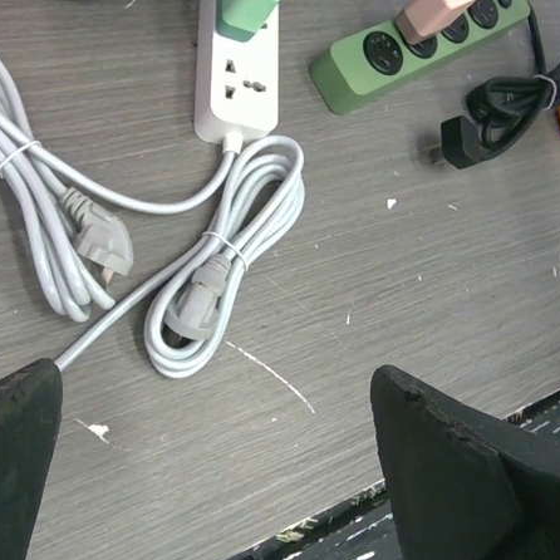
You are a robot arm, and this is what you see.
If this photo were mirrored left-to-right, would the green power strip at <369, 62> appear on the left or right of the white power strip at <236, 93>? -> left
Splitting the picture with one vertical line so the green power strip at <369, 62> and the white power strip at <236, 93> land on different sides, which side gets the green power strip at <369, 62>: right or left? -> right
